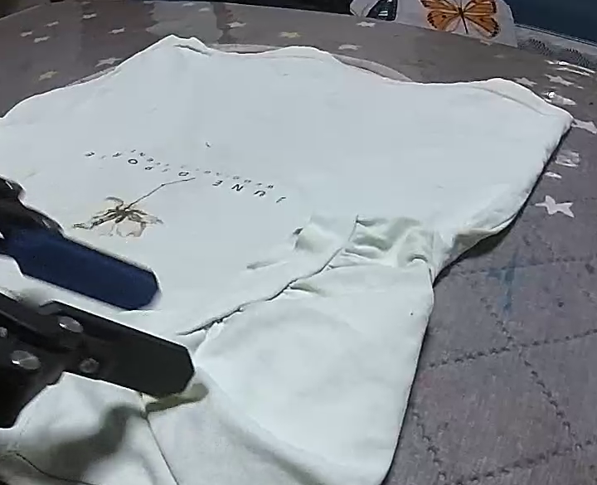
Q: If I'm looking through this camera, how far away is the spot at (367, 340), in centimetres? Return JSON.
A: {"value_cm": 20.9}
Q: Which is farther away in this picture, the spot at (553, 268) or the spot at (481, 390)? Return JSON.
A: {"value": "spot at (553, 268)"}
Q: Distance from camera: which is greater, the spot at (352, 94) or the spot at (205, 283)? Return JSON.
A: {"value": "spot at (352, 94)"}
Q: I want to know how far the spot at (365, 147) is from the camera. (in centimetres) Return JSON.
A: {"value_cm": 38.3}
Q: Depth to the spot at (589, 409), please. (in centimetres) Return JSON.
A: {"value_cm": 21.0}
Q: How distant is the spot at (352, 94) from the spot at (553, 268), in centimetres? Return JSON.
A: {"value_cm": 23.1}
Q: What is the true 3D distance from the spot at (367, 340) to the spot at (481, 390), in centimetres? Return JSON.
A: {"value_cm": 5.0}
